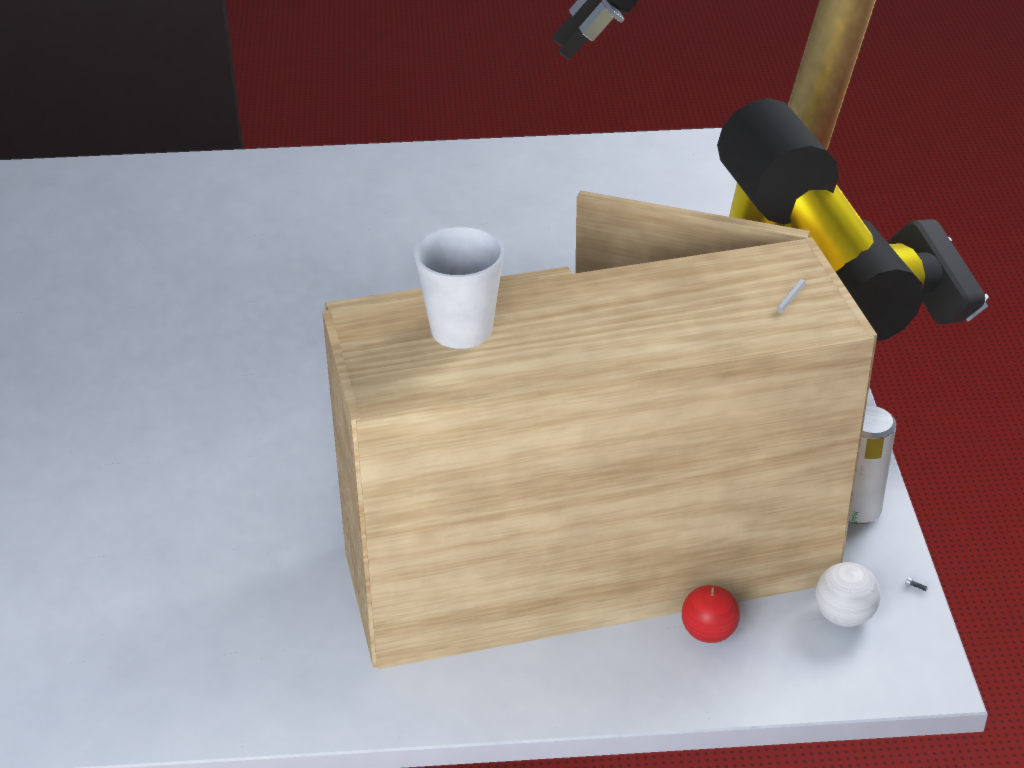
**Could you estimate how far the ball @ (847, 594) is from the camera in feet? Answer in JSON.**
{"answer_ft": 5.9}

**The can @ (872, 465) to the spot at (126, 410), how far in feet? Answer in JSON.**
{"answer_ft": 2.9}

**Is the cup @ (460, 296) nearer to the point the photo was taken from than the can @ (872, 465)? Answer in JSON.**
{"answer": true}

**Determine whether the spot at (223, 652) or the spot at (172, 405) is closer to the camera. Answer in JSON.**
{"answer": "spot at (223, 652)"}

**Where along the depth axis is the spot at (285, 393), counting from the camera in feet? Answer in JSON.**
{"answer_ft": 7.0}

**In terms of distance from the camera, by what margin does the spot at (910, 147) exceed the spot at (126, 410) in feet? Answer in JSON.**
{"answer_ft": 7.2}

